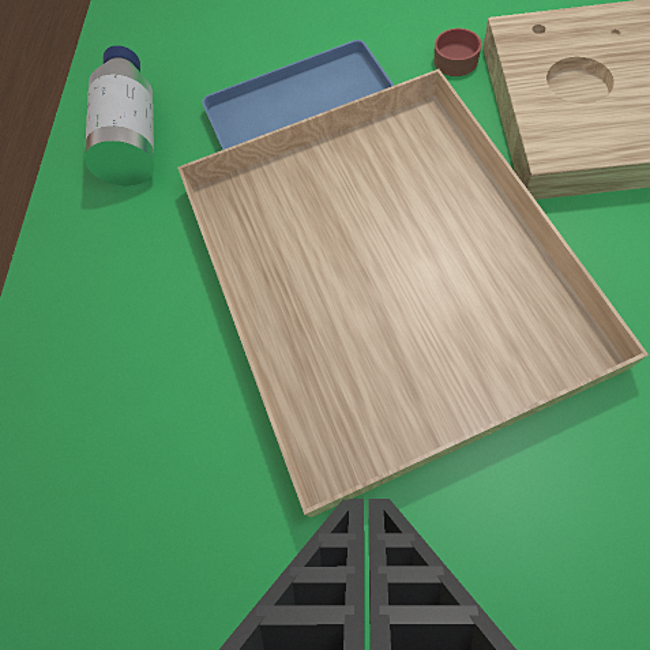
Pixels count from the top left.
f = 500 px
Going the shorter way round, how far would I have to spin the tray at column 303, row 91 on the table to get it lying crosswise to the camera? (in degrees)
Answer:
23
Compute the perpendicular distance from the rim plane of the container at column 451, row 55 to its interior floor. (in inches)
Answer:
0.5
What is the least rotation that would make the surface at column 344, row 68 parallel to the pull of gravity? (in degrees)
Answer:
90
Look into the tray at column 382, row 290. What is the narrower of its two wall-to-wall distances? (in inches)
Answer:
8.7
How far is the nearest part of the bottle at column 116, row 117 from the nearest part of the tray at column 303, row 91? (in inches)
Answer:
1.6
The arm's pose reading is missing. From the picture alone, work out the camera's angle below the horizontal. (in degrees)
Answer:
65
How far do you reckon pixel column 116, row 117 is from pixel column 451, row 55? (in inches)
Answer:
11.4
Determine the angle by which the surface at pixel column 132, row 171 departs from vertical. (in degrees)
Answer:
0
